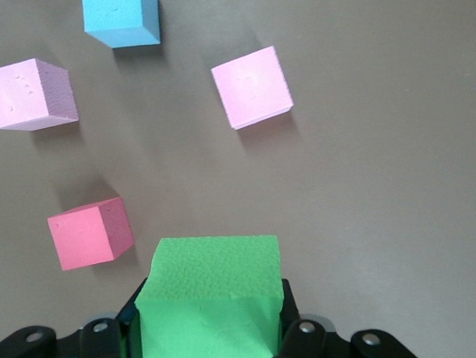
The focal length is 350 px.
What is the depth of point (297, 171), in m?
0.395
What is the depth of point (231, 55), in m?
0.389
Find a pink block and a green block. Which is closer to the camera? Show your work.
Pink block: pixel (250, 81), depth ~ 33.1 cm
Green block: pixel (209, 302), depth ~ 12.3 cm
Compare the depths: 12.3 < 33.1
Answer: green block
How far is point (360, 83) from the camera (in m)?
0.380
